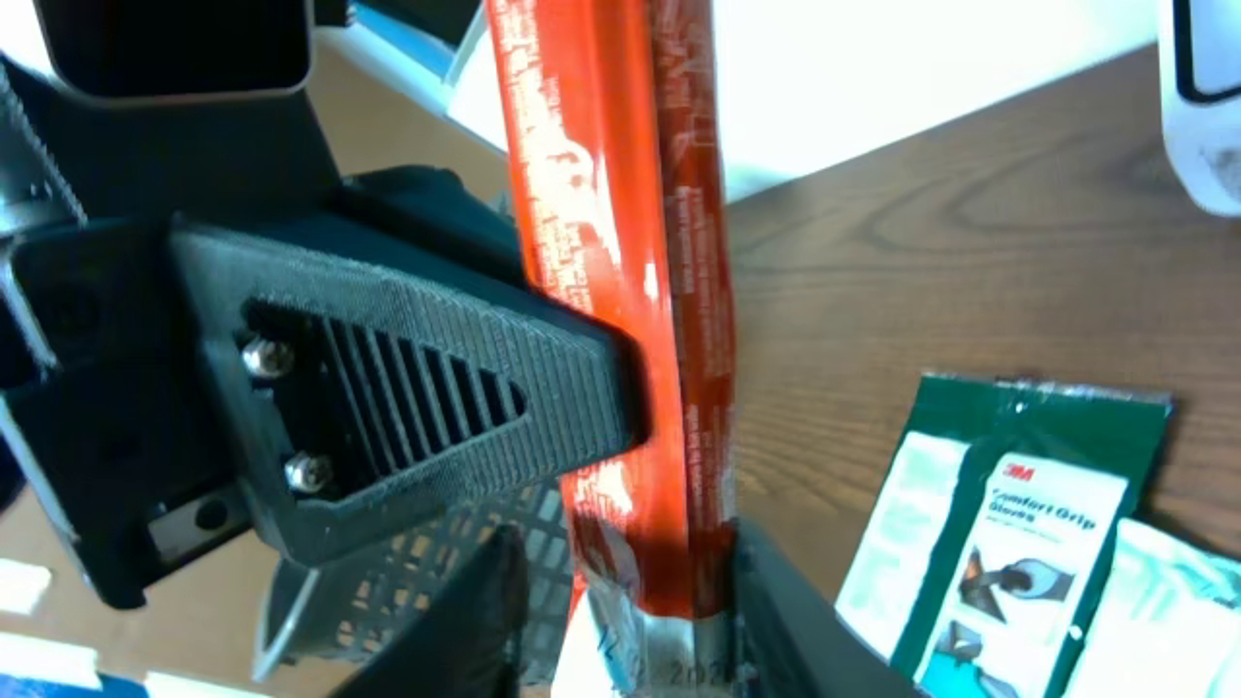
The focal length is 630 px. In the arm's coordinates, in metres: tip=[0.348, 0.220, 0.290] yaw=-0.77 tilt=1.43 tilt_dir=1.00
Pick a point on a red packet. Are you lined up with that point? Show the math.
Red packet: at (605, 61)
Going straight down, the gripper lands at: (613, 577)
Error right in the picture ≈ 0.055 m
Error up in the picture ≈ 0.020 m
Picture right, in the arm's axes = (cos(yaw), sin(yaw)) = (cos(-0.77), sin(-0.77)) = (0.718, -0.696)
Picture up, in the arm's axes = (-sin(yaw), cos(yaw)) = (0.696, 0.718)
Move = error right · picture right + error up · picture up = 0.055 · (0.718, -0.696) + 0.020 · (0.696, 0.718) = (0.053, -0.024) m
Goal = tip + move = (0.348, 0.220) + (0.053, -0.024) = (0.401, 0.196) m
Length of the move = √(0.053² + (-0.024)²) = 0.058 m
Lined up (within 0.02 m)? 0.058 ≥ 0.02, so no
